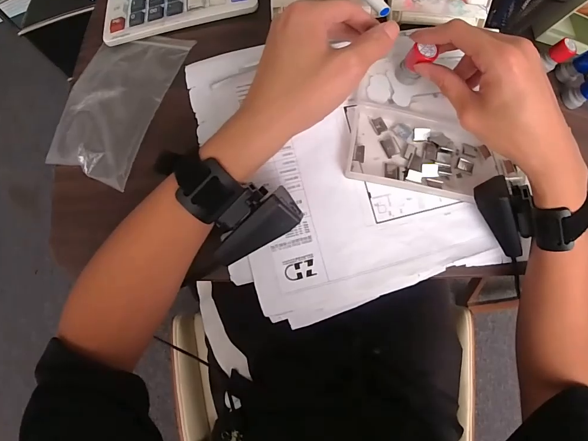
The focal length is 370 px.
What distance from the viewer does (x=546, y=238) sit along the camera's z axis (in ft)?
0.731

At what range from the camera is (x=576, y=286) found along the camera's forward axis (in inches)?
9.12

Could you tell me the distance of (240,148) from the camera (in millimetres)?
222

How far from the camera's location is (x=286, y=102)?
0.699 feet

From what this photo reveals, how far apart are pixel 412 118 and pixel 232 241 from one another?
0.610 ft

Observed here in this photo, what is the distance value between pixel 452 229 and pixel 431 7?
21.7 cm

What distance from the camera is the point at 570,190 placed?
0.651ft

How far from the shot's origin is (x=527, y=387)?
0.285m

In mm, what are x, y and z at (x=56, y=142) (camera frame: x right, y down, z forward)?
(-233, -77, 293)

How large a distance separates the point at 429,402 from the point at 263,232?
37.4cm

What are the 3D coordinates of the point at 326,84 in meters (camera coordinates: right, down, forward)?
(0.018, -0.082, 0.210)

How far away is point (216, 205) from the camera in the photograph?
234 millimetres

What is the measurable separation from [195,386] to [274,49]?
1.787 feet

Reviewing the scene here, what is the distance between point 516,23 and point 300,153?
0.286 m

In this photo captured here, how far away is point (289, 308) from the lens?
11.48 inches

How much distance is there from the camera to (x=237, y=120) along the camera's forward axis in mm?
227

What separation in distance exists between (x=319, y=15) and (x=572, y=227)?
0.231 metres

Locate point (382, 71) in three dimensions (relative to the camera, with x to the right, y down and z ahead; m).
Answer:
(0.076, -0.136, 0.304)
